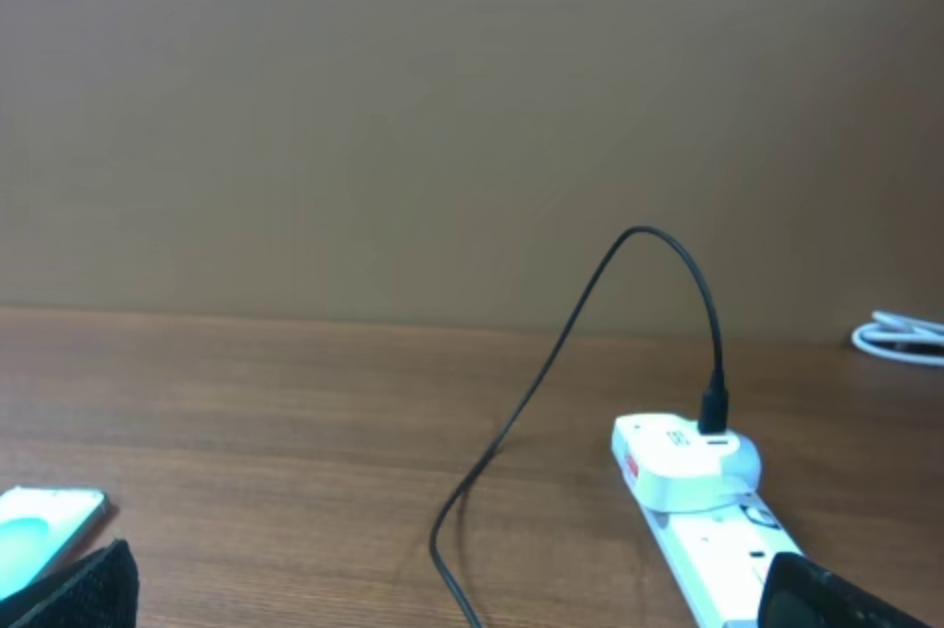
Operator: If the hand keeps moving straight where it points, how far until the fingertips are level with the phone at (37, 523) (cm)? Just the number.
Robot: 22.3
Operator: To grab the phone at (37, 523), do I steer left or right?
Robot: left
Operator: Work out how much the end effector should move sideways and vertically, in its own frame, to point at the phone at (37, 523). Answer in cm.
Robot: 24.1 to the left, then 17.8 down
